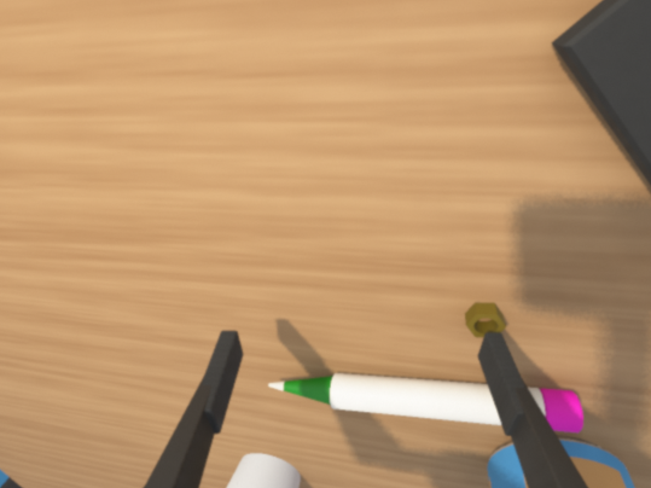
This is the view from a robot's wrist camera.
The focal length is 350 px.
<question>Distance from the nut at column 483, row 312 to pixel column 12, row 115?
(1) 9.8 centimeters
(2) 4.9 centimeters
(3) 19.5 centimeters</question>
<answer>3</answer>
<question>What distance separates the marker at column 429, row 399 from the camera?
(1) 15.8 centimeters
(2) 113.9 centimeters
(3) 30.5 centimeters
(4) 58.9 centimeters</question>
<answer>1</answer>
<question>Now find how far pixel column 77, row 354 is from the marker at column 429, row 399.
(1) 21.8 centimeters
(2) 8.3 centimeters
(3) 35.3 centimeters
(4) 13.5 centimeters</question>
<answer>1</answer>
<question>Camera-to-nut at column 483, row 312 range?
(1) 5.4 centimeters
(2) 3.4 centimeters
(3) 8.4 centimeters
(4) 13.2 centimeters</question>
<answer>4</answer>
